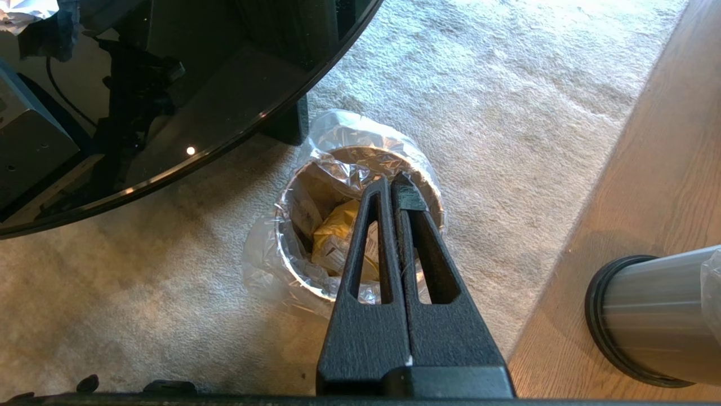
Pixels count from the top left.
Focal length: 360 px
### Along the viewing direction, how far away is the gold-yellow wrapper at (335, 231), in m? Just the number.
0.450

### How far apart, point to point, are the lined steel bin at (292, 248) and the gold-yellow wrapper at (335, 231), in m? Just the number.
0.059

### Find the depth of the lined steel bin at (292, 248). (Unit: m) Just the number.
0.422

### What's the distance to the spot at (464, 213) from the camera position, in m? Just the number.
0.716

